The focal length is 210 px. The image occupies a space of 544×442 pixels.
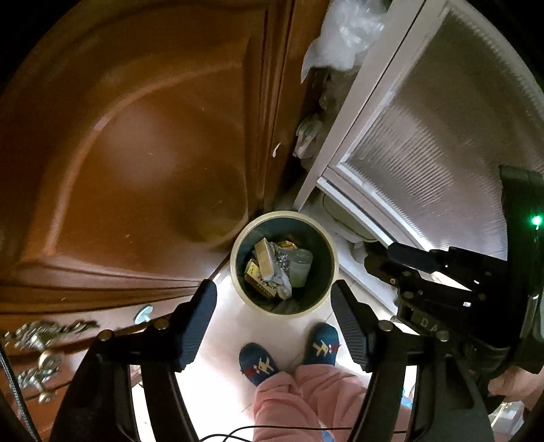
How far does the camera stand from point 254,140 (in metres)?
0.205

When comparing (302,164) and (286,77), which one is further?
(302,164)

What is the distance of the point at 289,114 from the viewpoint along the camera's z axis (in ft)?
0.726

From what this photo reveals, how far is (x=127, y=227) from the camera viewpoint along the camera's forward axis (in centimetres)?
12.2

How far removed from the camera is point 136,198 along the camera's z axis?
0.113m

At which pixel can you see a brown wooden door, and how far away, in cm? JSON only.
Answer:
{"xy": [136, 153], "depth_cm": 8.9}

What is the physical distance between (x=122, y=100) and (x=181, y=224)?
0.513ft

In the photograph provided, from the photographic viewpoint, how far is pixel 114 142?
2.75 inches

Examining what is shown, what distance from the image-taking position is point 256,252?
558mm

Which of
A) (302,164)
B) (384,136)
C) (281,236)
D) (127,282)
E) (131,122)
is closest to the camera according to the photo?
(131,122)

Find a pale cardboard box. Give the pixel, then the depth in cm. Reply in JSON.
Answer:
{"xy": [264, 257], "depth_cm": 55.0}

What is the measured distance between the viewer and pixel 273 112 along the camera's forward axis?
0.185 metres

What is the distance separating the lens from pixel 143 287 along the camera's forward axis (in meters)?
0.204

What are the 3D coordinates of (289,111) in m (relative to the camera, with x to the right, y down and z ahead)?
(0.021, -0.137, 0.214)

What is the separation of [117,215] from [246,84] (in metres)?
0.122

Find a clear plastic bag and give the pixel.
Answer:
[343,34]

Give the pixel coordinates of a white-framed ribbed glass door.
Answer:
(425, 136)

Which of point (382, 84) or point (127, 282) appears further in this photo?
point (127, 282)

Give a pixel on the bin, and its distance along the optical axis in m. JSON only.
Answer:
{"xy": [284, 213], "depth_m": 0.468}

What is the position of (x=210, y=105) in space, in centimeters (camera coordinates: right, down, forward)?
(-3.8, -7.8, 11.0)

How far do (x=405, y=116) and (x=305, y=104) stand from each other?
131 millimetres

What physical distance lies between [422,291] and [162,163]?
17.7 cm

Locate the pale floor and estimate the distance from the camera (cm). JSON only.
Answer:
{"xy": [221, 357], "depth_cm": 58.2}
